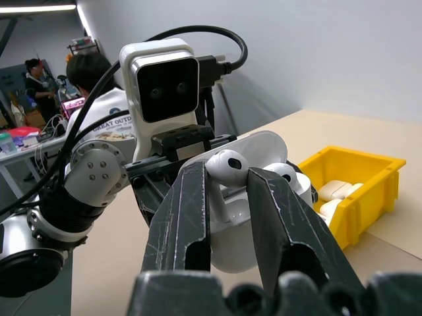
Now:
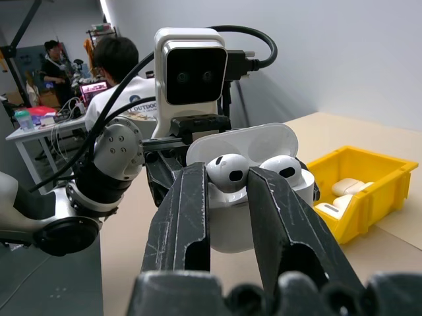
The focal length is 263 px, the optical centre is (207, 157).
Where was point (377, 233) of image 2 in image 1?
[369, 241]
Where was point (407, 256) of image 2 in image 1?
[403, 265]
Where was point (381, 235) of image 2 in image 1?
[373, 242]
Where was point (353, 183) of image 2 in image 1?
[340, 185]
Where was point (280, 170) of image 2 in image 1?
moved
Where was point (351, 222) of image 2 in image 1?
[339, 233]
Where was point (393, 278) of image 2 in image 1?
on the gripper
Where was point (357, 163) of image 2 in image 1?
[342, 164]
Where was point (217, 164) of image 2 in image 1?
moved
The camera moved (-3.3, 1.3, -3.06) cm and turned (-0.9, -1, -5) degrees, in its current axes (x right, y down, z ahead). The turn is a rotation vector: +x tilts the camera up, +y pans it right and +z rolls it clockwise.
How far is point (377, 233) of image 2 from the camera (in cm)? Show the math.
Same point in image 1: (369, 241)
Lens distortion: small
Without the rotation = (369, 241) rotated by (0.9, 1, 5) degrees = (367, 251)
Parallax in y = 251 − 233 = 18 px
Pixels from centre = 251 − 157 = 94 px
Depth = (focal length × move down − pixels from centre × move ahead) ÷ parallax = (263 × 1.3 − 94 × (-3.06)) ÷ 18 = (341.9 − (-287.64)) ÷ 18 = 629.54 ÷ 18 = 35.0 cm
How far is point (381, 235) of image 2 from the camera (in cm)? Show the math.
Same point in image 1: (373, 242)
Lens distortion: small
Without the rotation = (373, 242) rotated by (0.9, 1, 5) degrees = (371, 253)
Parallax in y = 253 − 235 = 18 px
Pixels from centre = 253 − 157 = 96 px
Depth = (focal length × move down − pixels from centre × move ahead) ÷ parallax = (263 × 1.3 − 96 × (-3.06)) ÷ 18 = (341.9 − (-293.76)) ÷ 18 = 635.66 ÷ 18 = 35.3 cm
